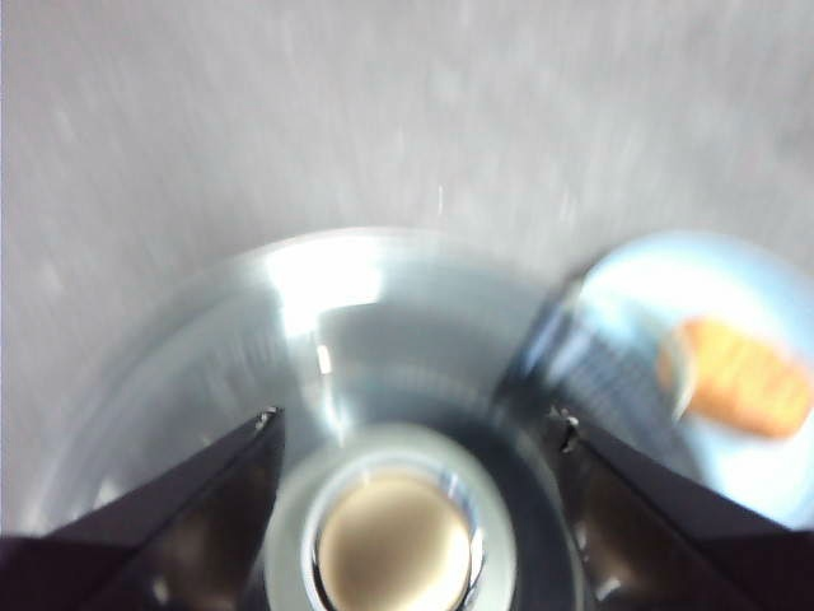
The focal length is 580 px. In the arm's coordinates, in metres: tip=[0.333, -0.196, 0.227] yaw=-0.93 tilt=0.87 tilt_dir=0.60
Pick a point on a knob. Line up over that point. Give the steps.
Knob: pixel (388, 549)
Where the gripper would land: (411, 457)
Gap right in the image ≈ -0.005 m
Gap up in the image ≈ -0.024 m
Image right, in the arm's axes = (cos(yaw), sin(yaw)) = (cos(-0.93), sin(-0.93)) = (0.598, -0.802)
Image up, in the arm's axes = (-sin(yaw), cos(yaw)) = (0.802, 0.598)
Move = gap right × image right + gap up × image up = -0.005 × (0.598, -0.802) + (-0.024) × (0.802, 0.598) = (-0.022, -0.010) m
New position = tip + move = (0.333, -0.196) + (-0.022, -0.010) = (0.311, -0.206) m
Length of the move = √((-0.022)² + (-0.010)²) = 0.024 m
Lined up before the move (within 0.02 m)? 0.024 ≥ 0.02, so no
